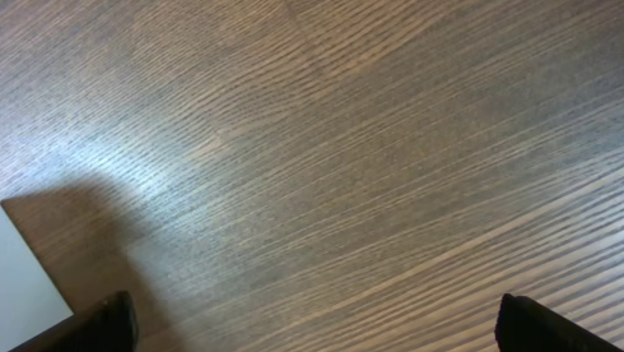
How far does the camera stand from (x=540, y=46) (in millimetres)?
218

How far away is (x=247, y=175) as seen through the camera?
26.1cm

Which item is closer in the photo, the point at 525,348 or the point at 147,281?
the point at 525,348

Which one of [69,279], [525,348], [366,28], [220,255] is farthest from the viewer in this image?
[69,279]

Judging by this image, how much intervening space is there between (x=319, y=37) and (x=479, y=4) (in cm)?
9.1

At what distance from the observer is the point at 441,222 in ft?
0.808

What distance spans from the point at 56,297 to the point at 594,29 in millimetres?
377

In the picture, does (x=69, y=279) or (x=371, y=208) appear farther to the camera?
(x=69, y=279)

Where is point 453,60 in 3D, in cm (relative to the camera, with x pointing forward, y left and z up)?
(22.7, -8.0, 6.5)

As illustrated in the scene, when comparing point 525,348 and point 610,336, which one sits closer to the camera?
point 525,348

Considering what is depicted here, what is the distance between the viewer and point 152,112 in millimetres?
264

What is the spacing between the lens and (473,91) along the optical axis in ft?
0.750

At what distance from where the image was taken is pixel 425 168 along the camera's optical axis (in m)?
0.242

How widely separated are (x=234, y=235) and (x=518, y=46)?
0.203 m

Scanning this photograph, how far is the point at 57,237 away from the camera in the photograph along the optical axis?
294 millimetres

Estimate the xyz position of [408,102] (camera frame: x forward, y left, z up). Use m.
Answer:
(0.236, -0.056, 0.043)

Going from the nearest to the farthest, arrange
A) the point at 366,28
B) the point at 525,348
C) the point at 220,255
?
the point at 525,348 → the point at 366,28 → the point at 220,255

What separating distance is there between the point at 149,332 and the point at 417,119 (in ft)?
0.763

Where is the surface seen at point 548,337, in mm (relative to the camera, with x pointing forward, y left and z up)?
(75, -44, -30)

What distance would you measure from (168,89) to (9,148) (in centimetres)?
12.5

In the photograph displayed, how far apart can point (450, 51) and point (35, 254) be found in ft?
1.014

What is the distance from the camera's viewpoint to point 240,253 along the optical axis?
273mm

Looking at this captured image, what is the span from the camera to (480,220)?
0.795 feet
